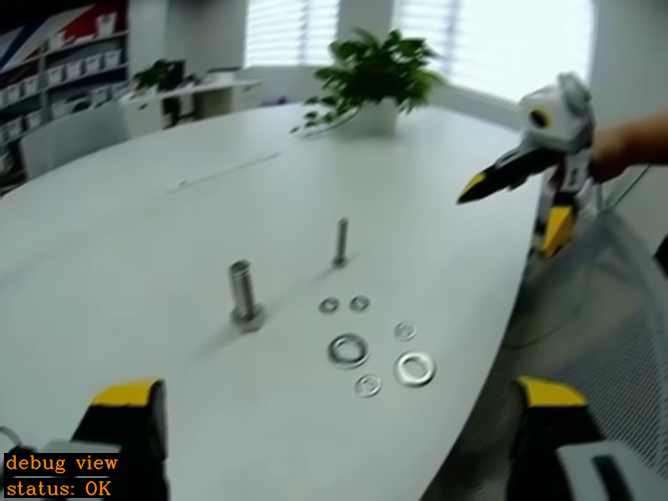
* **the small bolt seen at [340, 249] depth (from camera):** 36 centimeters
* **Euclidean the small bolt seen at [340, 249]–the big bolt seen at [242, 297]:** 14 centimeters
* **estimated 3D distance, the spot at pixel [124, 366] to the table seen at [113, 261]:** 19 centimeters
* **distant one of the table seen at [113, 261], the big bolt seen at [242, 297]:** the table
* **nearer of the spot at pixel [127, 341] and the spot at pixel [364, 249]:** the spot at pixel [127, 341]
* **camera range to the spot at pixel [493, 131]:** 143 centimeters
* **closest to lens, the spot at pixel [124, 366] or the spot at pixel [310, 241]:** the spot at pixel [124, 366]
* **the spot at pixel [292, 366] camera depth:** 25 centimeters
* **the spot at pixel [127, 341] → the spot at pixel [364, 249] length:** 31 centimeters
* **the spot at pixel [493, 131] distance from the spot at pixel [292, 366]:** 167 centimeters
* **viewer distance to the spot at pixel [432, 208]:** 53 centimeters
